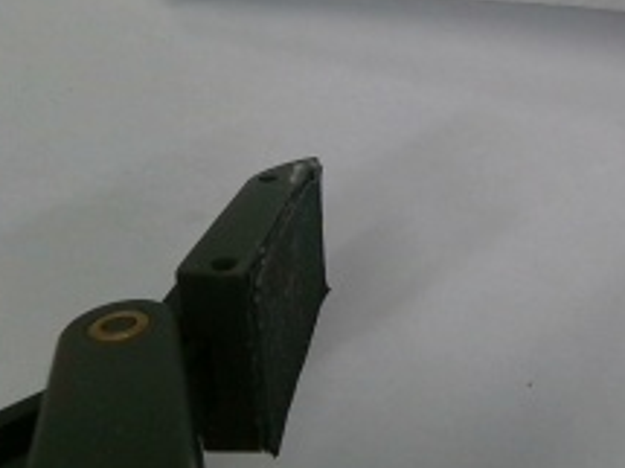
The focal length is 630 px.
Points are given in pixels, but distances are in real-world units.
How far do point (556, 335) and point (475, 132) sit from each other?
5.5 centimetres

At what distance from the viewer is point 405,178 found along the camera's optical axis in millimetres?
152

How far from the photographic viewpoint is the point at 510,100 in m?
0.161

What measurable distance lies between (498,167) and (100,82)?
9.5 cm

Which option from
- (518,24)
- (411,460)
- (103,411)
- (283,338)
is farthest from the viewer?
(518,24)

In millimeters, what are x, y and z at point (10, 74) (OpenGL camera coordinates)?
(-64, 35, -149)

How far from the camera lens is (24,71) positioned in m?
0.149

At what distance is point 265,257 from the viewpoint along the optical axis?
80 mm

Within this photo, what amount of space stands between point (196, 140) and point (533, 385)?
0.095 metres

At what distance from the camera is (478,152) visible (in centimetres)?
15.6

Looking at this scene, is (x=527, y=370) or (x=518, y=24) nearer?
(x=527, y=370)

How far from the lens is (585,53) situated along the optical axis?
0.168 meters

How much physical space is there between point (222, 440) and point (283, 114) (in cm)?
8.9

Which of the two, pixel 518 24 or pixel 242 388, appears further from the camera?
pixel 518 24

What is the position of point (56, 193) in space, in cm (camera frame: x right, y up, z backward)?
(-5.2, 0.9, -14.3)

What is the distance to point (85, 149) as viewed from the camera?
5.74 inches

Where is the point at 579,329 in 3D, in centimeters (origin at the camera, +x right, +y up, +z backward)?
(6.5, -2.4, -14.6)

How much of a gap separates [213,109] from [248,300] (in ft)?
0.281

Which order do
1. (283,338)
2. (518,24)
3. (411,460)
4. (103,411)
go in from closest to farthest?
1. (103,411)
2. (283,338)
3. (411,460)
4. (518,24)

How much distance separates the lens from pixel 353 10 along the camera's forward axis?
0.164m

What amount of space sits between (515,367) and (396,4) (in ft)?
0.324

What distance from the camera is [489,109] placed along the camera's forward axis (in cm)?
16.0
